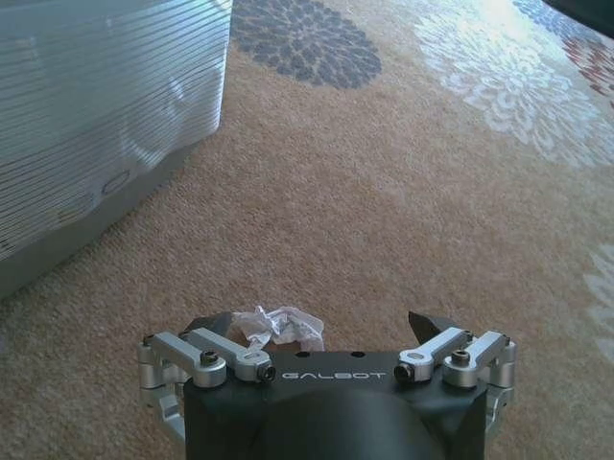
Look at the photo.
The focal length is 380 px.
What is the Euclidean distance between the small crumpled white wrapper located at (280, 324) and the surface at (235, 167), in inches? 6.2 in
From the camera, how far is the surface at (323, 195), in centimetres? 36.0 cm
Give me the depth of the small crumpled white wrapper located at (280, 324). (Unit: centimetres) 25.6 cm
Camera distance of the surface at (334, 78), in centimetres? 49.1 cm
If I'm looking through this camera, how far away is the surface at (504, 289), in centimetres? 36.6 cm
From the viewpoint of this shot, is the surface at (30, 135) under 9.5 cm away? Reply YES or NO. NO
